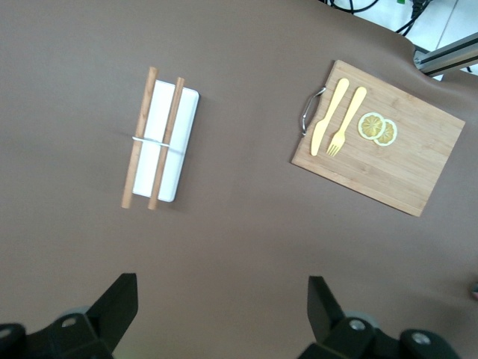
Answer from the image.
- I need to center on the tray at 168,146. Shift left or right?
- Easy: left.
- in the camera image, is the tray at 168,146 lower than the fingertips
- No.
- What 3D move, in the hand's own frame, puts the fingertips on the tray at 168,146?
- Go 0.121 m to the left, 0.095 m up and 0.364 m forward.
